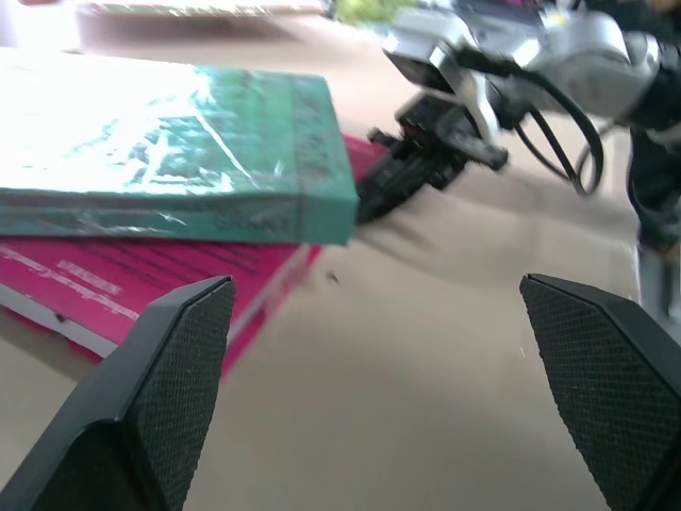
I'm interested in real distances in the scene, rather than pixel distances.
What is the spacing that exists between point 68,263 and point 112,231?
0.069 ft

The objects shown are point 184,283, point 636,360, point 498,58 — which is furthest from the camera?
point 498,58

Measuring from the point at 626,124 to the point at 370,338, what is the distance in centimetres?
25.9

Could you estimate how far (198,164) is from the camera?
0.627 ft

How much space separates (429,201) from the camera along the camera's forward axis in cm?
29.7

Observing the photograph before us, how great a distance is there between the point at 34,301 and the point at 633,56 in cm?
35.7

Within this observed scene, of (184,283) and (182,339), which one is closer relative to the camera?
(182,339)

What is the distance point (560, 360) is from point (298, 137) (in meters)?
0.176

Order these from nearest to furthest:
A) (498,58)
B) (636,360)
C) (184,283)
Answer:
(636,360), (184,283), (498,58)

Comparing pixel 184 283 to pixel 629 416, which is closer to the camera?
pixel 629 416

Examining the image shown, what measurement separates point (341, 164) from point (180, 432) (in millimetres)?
160

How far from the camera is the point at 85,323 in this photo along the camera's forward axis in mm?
149

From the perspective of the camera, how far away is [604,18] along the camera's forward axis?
26.7 cm

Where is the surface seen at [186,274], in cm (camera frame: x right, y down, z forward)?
(-6.5, 0.7, 17.5)

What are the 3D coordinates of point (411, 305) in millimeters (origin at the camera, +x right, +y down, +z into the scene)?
(36, 25, 219)

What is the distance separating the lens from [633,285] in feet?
0.855

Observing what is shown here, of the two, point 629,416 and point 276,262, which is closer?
point 629,416

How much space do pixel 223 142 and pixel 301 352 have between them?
0.364 ft

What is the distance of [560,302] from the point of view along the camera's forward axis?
85 millimetres

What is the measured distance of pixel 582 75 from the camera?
27.0 cm

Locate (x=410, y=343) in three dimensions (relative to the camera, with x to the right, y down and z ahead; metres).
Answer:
(0.032, 0.041, 0.198)

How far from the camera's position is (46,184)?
169 mm

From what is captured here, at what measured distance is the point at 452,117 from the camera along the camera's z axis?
0.272 m
